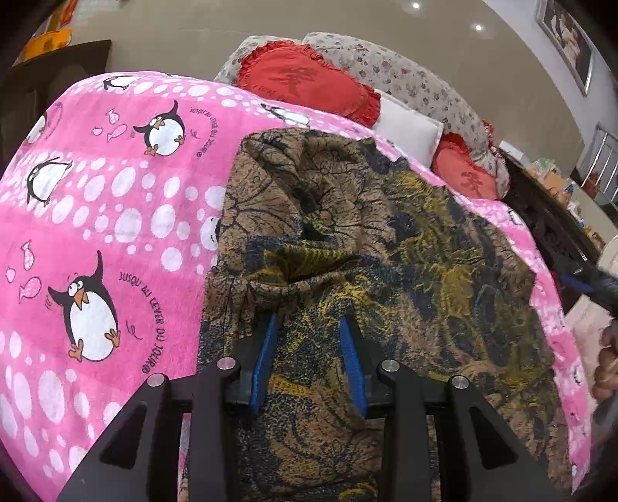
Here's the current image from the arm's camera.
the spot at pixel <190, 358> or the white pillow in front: spot at pixel <190, 358>
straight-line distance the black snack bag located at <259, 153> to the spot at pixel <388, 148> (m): Not found.
